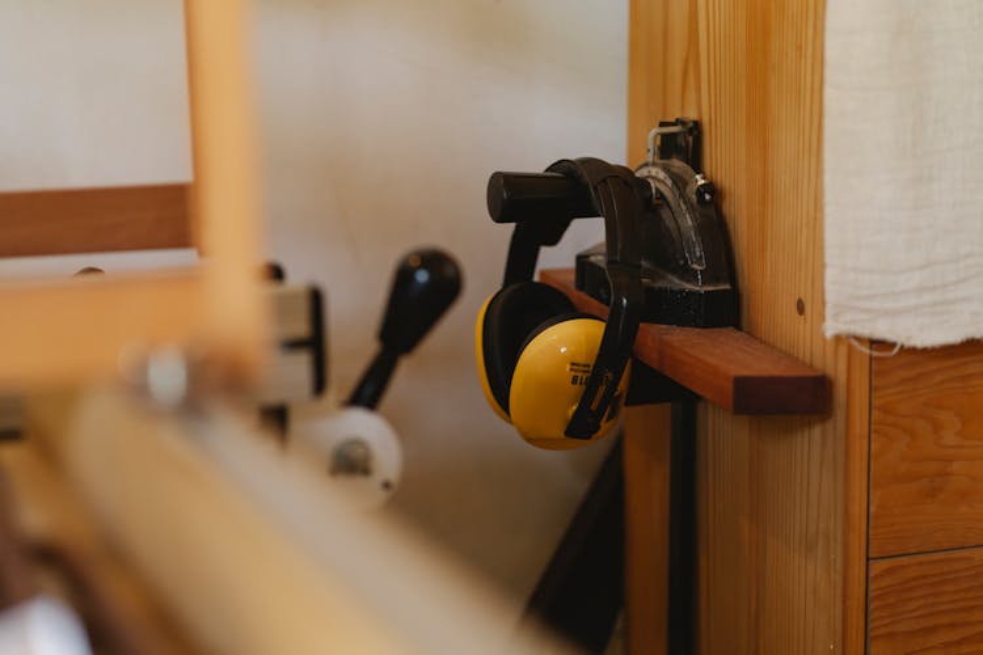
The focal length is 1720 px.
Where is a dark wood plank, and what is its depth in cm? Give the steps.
Pixel: (718, 363)
Edges: (540, 277), (828, 408)
Span in the image = √((828 - 540)² + (408 - 277)²) = 316 px
Actual span ≈ 20.1 cm
Distance = focal length × actual span / span in the image = 1720 × 20.1 / 316 = 109.4 cm
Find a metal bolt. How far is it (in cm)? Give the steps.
Pixel: (168, 376)
Edges: (164, 349), (171, 408)
Span in the image = √((171 - 164)² + (408 - 349)²) = 59 px
Actual span ≈ 2.5 cm
Distance = focal length × actual span / span in the image = 1720 × 2.5 / 59 = 72.9 cm
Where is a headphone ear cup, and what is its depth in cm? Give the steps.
Pixel: (511, 334)
Edges: (485, 396), (536, 282)
Span in the image = √((536 - 485)² + (396 - 282)²) = 125 px
Actual span ≈ 8.6 cm
Distance = focal length × actual span / span in the image = 1720 × 8.6 / 125 = 118.3 cm
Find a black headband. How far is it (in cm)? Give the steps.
Pixel: (620, 267)
Edges: (583, 157), (599, 427)
Span in the image = √((599 - 583)² + (427 - 157)²) = 270 px
Actual span ≈ 17.9 cm
Distance = focal length × actual span / span in the image = 1720 × 17.9 / 270 = 114.0 cm
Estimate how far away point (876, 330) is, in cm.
105.9
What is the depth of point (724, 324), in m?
1.191
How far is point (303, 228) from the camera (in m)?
1.490
